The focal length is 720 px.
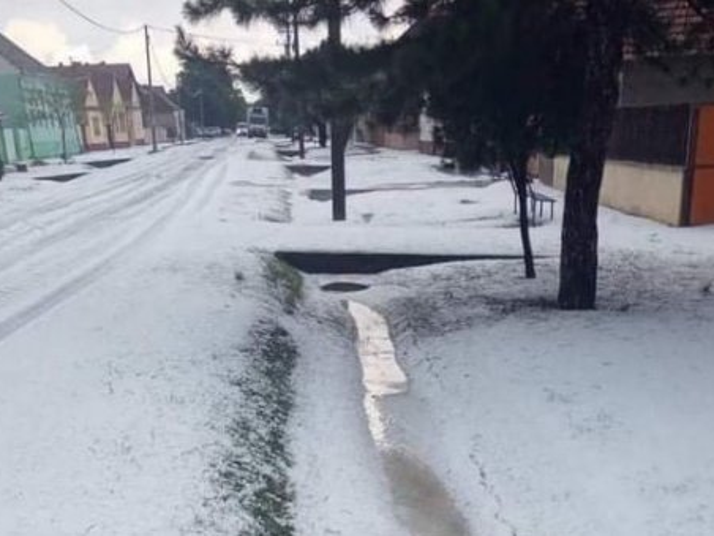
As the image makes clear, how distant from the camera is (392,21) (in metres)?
6.83

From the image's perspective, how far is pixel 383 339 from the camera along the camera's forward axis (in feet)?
27.2

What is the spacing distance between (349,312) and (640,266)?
401 centimetres

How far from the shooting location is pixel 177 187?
69.2ft

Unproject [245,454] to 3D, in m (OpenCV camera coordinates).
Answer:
(-0.74, 1.24, 4.81)

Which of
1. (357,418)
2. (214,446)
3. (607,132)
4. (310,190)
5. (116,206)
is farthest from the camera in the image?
(310,190)

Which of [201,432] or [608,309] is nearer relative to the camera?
[201,432]

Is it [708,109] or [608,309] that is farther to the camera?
[708,109]

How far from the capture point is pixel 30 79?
3161 cm

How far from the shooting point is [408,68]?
5.89 meters

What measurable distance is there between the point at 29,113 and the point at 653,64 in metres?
30.2

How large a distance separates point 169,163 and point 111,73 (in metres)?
24.7

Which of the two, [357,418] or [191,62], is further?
[191,62]

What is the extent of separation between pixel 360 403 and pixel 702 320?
10.7 feet

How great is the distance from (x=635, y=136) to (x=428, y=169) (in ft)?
43.3

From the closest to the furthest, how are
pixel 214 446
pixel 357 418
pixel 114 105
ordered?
pixel 214 446 < pixel 357 418 < pixel 114 105

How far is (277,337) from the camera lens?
24.5 feet

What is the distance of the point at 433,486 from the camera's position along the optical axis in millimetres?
4856

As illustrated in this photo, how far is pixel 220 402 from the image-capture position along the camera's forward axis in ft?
17.8

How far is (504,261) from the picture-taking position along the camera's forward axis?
10.8 m

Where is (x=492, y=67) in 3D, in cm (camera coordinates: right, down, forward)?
(122, -182, 654)

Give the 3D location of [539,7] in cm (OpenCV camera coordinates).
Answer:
(149, -213, 590)

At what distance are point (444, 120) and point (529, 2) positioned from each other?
7.09 feet
